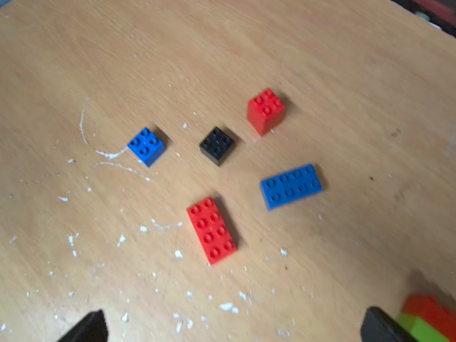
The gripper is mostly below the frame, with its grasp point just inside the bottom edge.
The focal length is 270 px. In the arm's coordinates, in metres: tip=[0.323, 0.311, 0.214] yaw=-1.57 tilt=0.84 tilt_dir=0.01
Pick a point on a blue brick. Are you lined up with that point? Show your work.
Blue brick: pixel (295, 184)
Where the gripper would land if lowered vertically: (230, 299)
Offset right in the image ≈ 0.072 m
Offset up in the image ≈ 0.111 m
Image right, in the arm's axes = (cos(yaw), sin(yaw)) = (cos(-1.57), sin(-1.57)) = (0.001, -1.000)
Image up, in the arm's axes = (-sin(yaw), cos(yaw)) = (1.000, 0.001)
Move = offset right × image right + offset up × image up = 0.072 × (0.001, -1.000) + 0.111 × (1.000, 0.001) = (0.111, -0.072) m
Goal = tip + move = (0.323, 0.311) + (0.111, -0.072) = (0.434, 0.239) m
Distance to move = √(0.111² + (-0.072)²) = 0.132 m
Lined up (within 0.02 m)? 0.132 ≥ 0.02, so no
